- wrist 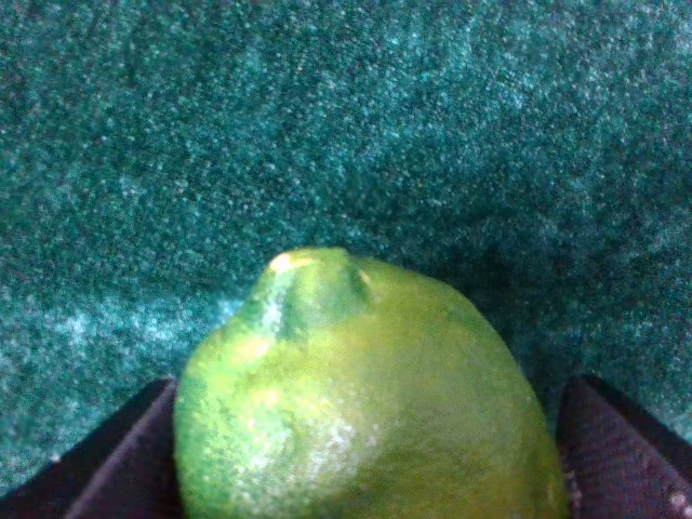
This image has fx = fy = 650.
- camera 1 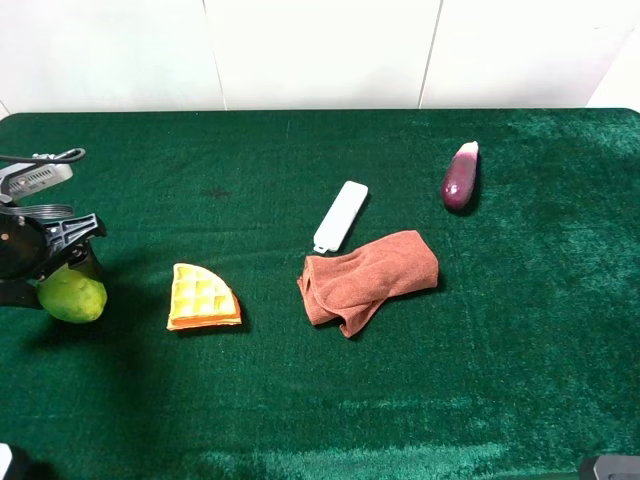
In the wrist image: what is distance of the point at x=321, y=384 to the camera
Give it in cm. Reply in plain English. The camera is 8.6 centimeters from the point at x=321, y=384.
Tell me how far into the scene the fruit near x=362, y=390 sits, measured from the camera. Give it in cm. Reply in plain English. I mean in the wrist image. About 8.6 centimeters from the camera.
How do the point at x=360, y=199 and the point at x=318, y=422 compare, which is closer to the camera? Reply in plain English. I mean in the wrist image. Looks like the point at x=318, y=422.
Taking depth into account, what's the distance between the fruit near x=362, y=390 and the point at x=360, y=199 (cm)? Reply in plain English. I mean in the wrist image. roughly 5.5 centimeters
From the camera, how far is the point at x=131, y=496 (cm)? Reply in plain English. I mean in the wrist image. Around 10.3 centimeters.
